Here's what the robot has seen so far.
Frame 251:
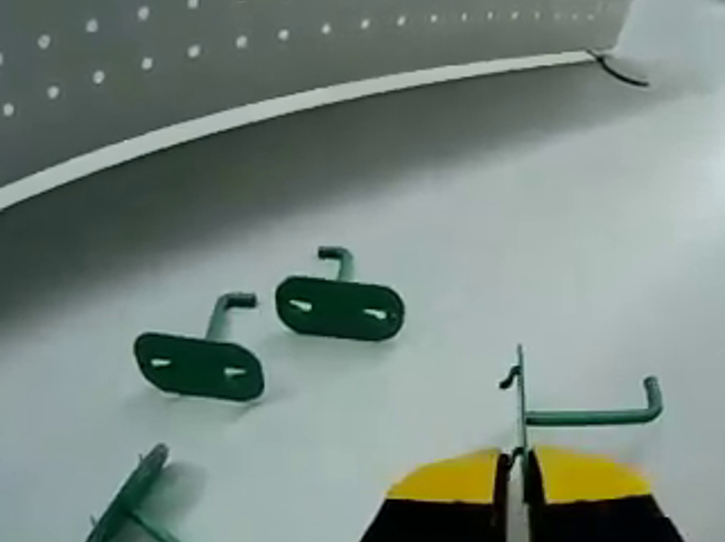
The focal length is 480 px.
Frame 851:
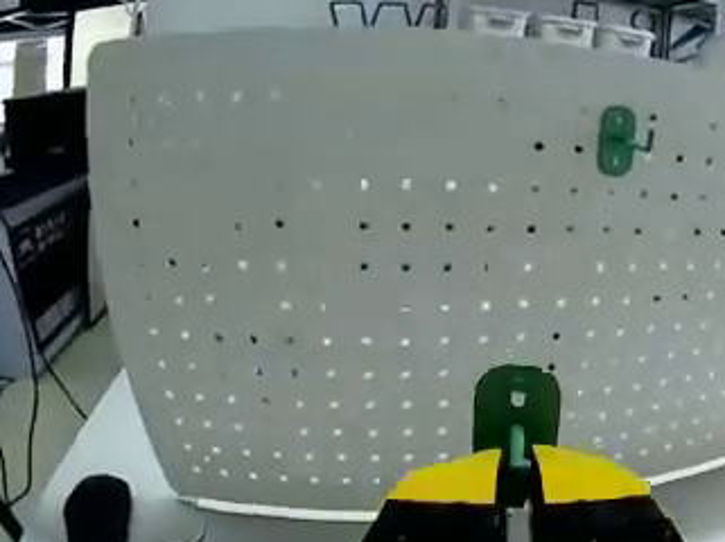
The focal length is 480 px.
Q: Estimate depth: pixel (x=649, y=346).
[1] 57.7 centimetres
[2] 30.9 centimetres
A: 2
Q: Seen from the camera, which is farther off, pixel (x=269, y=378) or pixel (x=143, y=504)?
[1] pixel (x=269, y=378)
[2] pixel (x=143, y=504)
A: 2
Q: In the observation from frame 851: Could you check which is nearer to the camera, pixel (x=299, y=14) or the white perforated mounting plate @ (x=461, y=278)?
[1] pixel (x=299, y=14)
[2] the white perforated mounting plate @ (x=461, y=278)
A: 2
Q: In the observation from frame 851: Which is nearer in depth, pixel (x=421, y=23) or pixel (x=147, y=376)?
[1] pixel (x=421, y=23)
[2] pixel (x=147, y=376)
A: 2
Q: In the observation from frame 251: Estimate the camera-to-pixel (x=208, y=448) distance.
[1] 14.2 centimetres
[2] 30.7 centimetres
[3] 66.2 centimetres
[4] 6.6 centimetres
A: 1
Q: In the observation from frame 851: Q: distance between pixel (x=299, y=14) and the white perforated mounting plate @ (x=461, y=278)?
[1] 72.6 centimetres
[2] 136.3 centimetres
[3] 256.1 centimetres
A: 3
